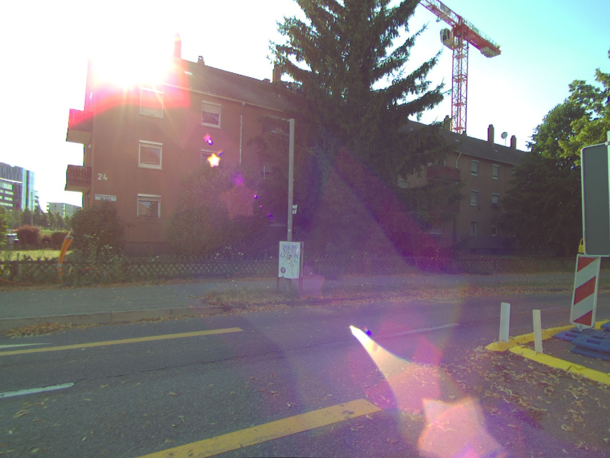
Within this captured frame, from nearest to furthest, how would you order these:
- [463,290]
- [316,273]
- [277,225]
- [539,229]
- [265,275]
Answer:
1. [463,290]
2. [265,275]
3. [316,273]
4. [277,225]
5. [539,229]

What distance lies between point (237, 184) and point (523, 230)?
25.6 m

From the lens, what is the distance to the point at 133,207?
64.1 ft

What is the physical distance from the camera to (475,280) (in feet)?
42.9

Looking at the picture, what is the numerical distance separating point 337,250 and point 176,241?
24.1 ft

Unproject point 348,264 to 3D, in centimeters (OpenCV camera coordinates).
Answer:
(155, 124, 1375)

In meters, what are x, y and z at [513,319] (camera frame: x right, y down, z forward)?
(3.87, 1.61, 7.20)

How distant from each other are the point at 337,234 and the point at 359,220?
6.50ft

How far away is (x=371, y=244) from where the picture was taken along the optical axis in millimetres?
15113

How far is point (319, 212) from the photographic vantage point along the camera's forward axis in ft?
54.7

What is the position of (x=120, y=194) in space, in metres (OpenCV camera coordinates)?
(-9.66, -1.72, 19.17)

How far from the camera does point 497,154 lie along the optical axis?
40465 mm

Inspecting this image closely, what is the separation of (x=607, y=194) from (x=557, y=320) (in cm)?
252

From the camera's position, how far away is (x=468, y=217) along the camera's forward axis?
36.6 metres

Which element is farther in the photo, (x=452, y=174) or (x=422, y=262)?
(x=452, y=174)

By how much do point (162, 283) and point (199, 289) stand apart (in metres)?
1.46

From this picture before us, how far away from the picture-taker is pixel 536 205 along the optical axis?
31.1 m

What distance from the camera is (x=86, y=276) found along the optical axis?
364 inches

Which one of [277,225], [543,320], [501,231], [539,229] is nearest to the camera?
[543,320]

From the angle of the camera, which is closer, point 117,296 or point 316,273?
point 117,296

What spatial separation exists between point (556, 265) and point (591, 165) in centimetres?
1583

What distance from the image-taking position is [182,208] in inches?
657

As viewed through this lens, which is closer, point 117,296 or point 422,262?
point 117,296
